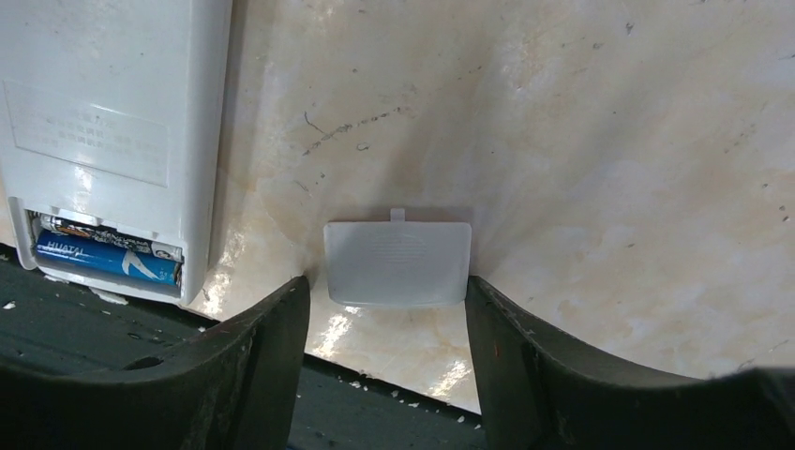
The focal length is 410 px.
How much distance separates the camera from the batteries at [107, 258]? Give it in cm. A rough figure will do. Around 13 cm.
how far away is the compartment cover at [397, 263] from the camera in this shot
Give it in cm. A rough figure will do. The depth is 14 cm.
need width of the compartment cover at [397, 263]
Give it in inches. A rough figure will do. 2 in or so.
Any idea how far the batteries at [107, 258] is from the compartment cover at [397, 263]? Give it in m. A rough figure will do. Roughly 0.09 m in a straight line.
